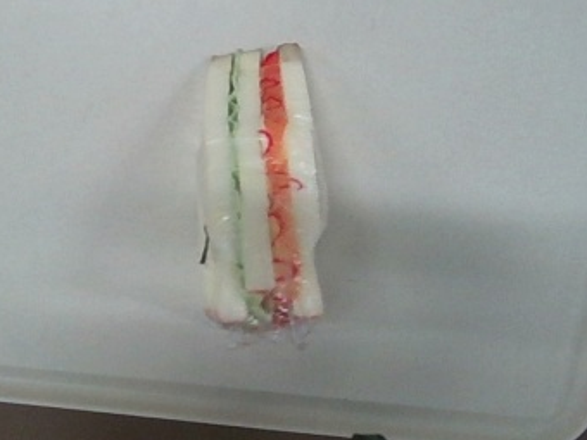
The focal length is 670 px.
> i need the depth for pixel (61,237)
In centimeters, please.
36.1 centimeters
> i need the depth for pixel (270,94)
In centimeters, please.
33.0 centimeters
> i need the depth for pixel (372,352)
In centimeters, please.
38.9 centimeters
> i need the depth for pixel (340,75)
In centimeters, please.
35.0 centimeters
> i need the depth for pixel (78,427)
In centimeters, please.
39.1 centimeters
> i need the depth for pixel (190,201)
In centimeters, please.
36.1 centimeters
